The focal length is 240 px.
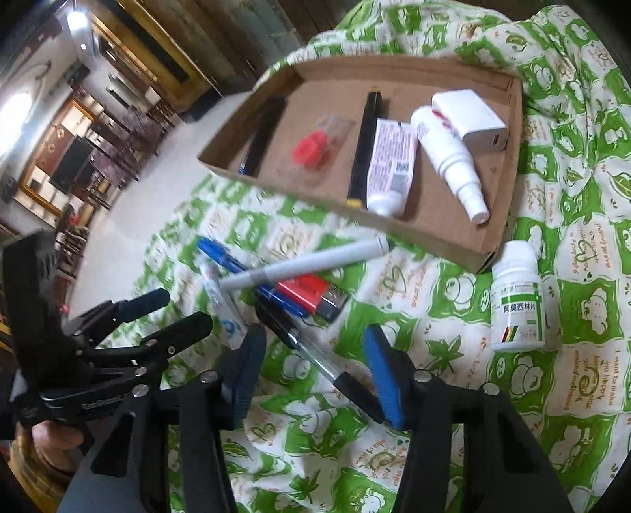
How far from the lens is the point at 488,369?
10.1cm

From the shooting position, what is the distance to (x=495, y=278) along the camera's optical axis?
0.107 metres

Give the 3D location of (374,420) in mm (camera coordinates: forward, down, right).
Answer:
(115, 87, 34)

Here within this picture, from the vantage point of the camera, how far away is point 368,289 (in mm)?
155

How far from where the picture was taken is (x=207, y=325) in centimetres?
15.3

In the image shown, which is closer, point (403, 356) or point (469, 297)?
point (403, 356)

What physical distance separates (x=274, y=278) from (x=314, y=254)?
0.109 feet

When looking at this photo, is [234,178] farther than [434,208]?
Yes

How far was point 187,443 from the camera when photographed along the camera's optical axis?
4.4 centimetres

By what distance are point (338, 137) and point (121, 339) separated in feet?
1.171

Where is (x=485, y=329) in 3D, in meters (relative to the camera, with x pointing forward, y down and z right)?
(0.113, 0.037, 0.100)

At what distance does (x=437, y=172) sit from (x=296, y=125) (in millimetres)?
175

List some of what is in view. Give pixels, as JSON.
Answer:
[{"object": "clear pen", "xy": [315, 355]}]

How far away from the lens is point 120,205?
7.129ft

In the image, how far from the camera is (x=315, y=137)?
8.03 inches

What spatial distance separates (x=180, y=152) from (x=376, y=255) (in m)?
2.354

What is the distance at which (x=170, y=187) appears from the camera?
161.5cm

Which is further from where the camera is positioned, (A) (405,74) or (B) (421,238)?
(A) (405,74)
